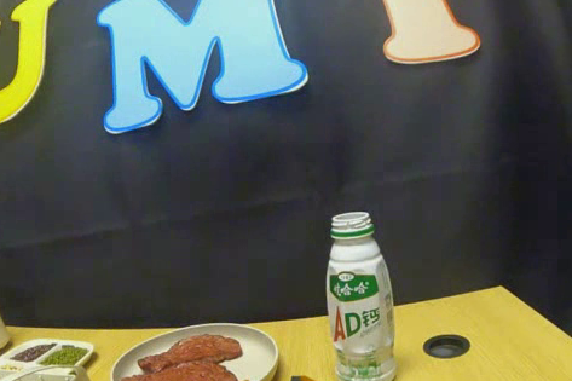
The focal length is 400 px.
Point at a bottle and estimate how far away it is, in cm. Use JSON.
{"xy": [360, 309], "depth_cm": 33.2}
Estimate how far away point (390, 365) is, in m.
0.352
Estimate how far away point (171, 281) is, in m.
0.618
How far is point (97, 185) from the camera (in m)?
0.610
